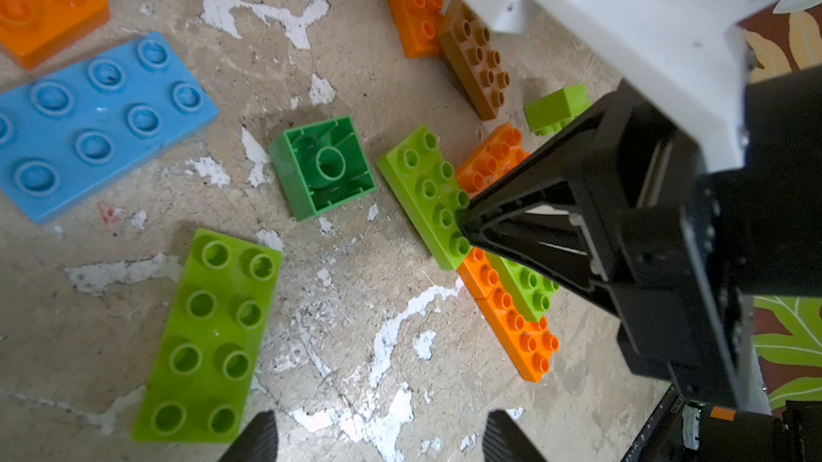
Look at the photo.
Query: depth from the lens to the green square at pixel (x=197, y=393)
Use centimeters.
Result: roughly 11.7 centimeters
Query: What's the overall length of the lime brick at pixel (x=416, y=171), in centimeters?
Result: roughly 6.1 centimeters
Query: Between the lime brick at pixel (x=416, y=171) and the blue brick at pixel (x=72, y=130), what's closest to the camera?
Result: the blue brick
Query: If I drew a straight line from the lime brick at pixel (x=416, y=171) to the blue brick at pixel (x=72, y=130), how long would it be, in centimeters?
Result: roughly 12.8 centimeters
